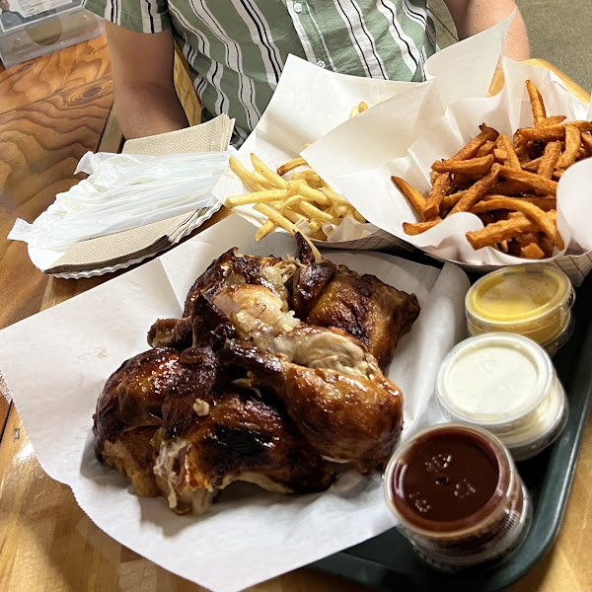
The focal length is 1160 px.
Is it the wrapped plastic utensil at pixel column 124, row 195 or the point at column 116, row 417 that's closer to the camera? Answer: point at column 116, row 417
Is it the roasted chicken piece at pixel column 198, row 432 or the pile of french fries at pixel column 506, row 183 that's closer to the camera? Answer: roasted chicken piece
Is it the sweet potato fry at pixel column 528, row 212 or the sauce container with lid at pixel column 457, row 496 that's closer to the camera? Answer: sauce container with lid
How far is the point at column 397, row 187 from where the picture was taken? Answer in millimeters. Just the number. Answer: 863
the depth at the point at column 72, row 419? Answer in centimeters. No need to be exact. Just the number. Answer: 80
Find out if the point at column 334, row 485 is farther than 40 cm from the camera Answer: Yes.
